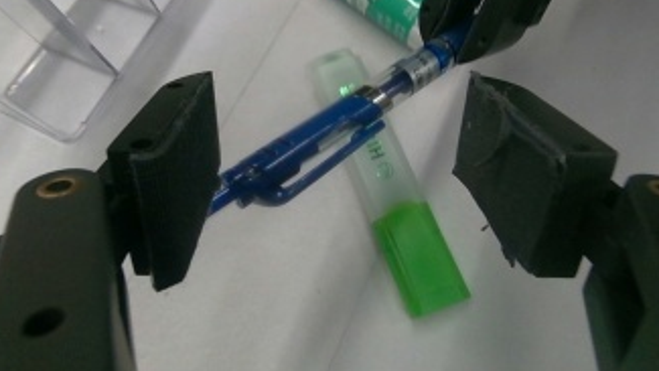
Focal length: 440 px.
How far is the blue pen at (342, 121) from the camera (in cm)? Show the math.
Actual size ≈ 1.4 cm
Endpoints: (332, 105), (358, 146)
Apparent size = sqrt((358 - 332)^2 + (146 - 105)^2) = 49 px
Depth = focal length * actual size / apparent size = 440 * 1.4 / 49 = 12.6 cm
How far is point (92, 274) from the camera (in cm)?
5.8
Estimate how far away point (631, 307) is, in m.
0.067
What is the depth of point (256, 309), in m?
0.179
